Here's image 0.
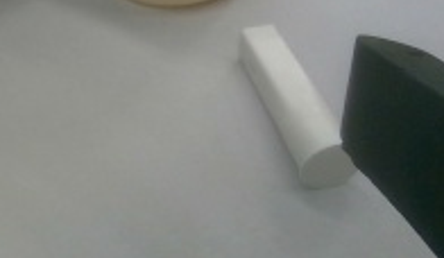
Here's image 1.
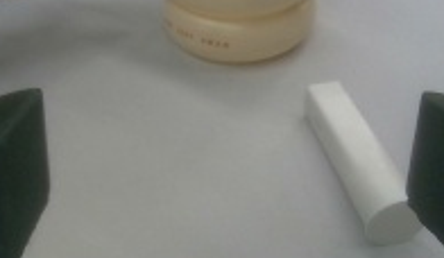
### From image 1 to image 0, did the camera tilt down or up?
down

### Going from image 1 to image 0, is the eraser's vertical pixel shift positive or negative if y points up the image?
positive

